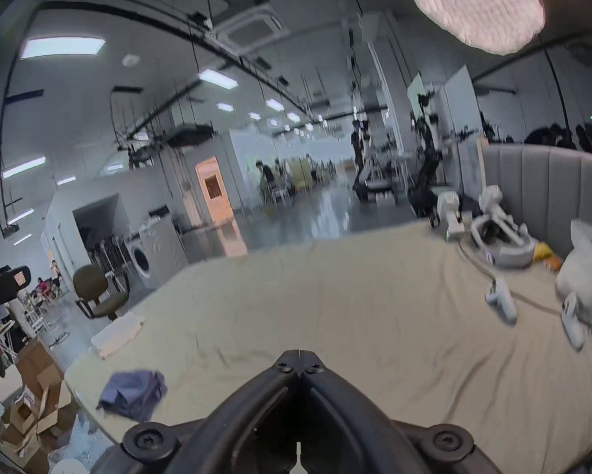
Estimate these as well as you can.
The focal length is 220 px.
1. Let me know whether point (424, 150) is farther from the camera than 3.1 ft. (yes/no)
yes
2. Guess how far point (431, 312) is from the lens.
1.4 ft
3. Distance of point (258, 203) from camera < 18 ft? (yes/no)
no
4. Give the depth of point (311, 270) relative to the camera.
2.7 ft
